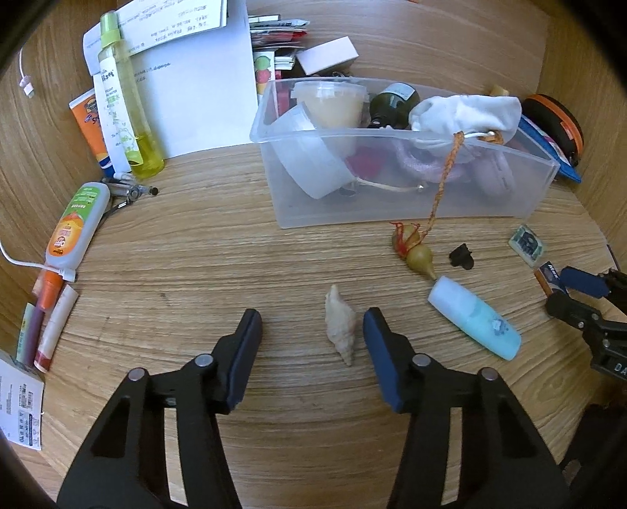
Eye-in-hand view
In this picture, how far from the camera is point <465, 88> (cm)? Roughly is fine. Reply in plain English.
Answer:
The distance from the camera to point <465, 88> is 29 cm.
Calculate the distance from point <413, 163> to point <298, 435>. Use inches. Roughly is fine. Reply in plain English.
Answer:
Straight-line distance, point <413, 163> to point <298, 435>: 6 in.
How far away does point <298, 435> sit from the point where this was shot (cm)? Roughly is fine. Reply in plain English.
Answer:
The camera is separated from point <298, 435> by 9 cm.
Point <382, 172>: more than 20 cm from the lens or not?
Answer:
No
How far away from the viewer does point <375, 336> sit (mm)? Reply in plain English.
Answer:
The z-distance from the camera to point <375, 336> is 98 mm.
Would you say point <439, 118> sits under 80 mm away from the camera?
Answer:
No
